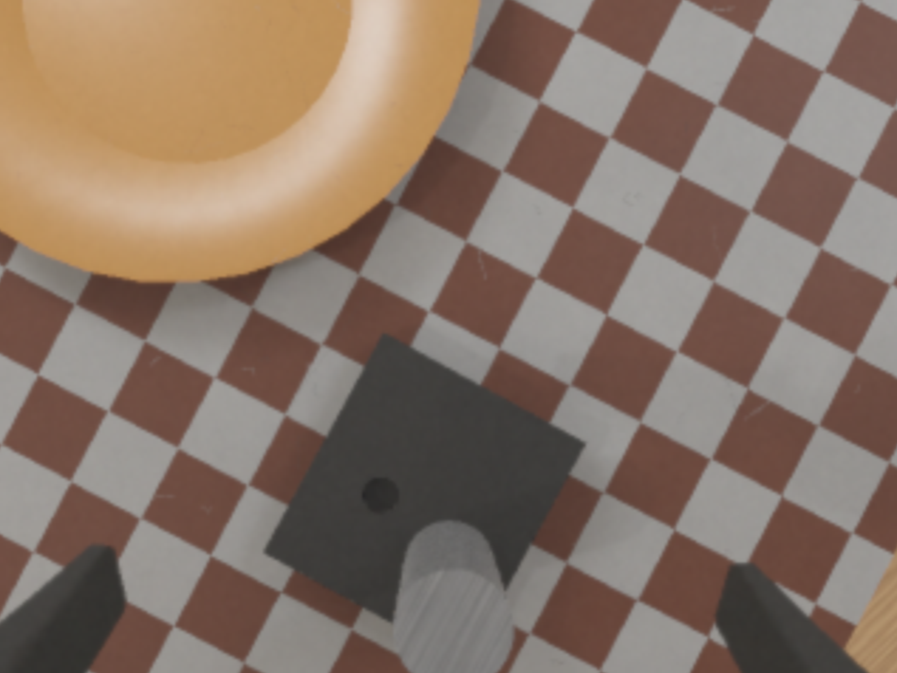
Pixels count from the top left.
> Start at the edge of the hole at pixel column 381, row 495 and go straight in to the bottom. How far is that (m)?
0.005
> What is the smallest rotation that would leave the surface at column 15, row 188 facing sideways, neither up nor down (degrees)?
75
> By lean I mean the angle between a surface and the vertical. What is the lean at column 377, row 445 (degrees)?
90
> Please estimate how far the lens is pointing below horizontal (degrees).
86
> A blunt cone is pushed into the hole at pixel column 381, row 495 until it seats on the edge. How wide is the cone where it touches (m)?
0.012
